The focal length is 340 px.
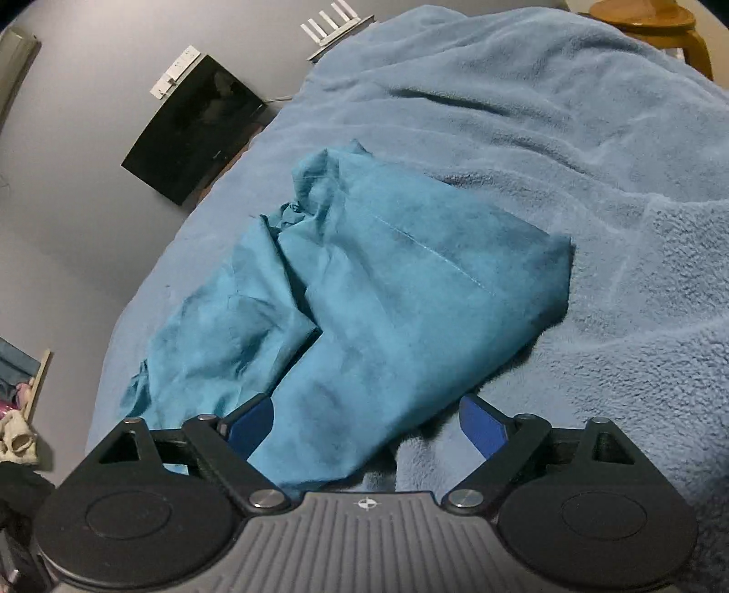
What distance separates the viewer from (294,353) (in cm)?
22.0

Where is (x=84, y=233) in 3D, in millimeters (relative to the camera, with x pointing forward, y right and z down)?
(1587, -1881, -560)

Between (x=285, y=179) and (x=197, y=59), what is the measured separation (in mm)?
1499

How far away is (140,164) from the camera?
4.267ft

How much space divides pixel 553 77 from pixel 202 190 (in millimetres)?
1835

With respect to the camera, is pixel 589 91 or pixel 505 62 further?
pixel 505 62

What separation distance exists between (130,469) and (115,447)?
0.055ft

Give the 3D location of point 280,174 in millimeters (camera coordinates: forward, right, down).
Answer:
(464, -136, -216)

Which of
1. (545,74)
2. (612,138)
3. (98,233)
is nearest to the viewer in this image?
(612,138)

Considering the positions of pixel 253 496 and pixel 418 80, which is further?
pixel 418 80

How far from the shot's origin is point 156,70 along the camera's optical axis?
1.12m

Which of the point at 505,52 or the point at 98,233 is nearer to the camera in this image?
the point at 505,52

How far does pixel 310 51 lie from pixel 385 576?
72.57 inches

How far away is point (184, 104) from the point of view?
3.902ft

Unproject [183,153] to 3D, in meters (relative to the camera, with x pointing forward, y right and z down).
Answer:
(1.358, -0.931, -0.817)

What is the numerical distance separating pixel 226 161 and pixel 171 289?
1.25 m

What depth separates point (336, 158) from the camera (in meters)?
0.28

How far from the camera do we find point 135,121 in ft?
4.17

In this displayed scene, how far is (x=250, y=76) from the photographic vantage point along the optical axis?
129.4 cm

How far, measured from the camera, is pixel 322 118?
17.68 inches

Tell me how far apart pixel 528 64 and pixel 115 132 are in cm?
204.8

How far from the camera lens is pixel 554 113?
0.598 feet

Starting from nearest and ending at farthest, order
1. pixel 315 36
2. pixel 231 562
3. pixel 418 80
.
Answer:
pixel 231 562, pixel 418 80, pixel 315 36
